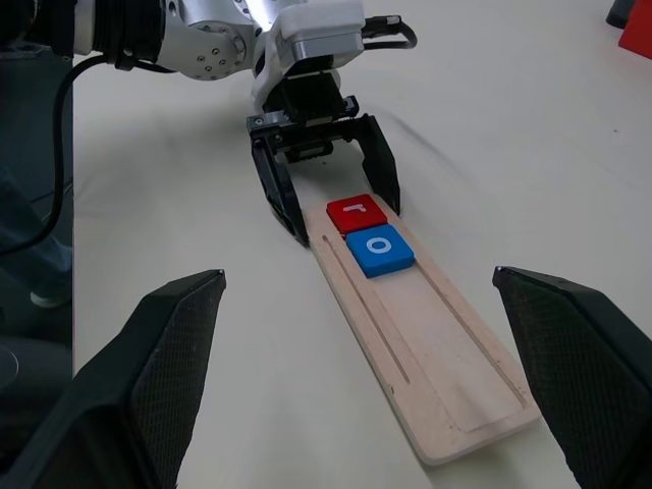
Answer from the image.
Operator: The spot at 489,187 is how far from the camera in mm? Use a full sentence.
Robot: The depth of the spot at 489,187 is 291 mm.
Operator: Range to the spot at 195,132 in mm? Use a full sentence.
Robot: The spot at 195,132 has a depth from the camera of 335 mm.
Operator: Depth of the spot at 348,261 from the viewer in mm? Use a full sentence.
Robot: The range from the camera to the spot at 348,261 is 239 mm.
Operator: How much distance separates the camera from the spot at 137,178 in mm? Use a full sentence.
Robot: The depth of the spot at 137,178 is 299 mm.
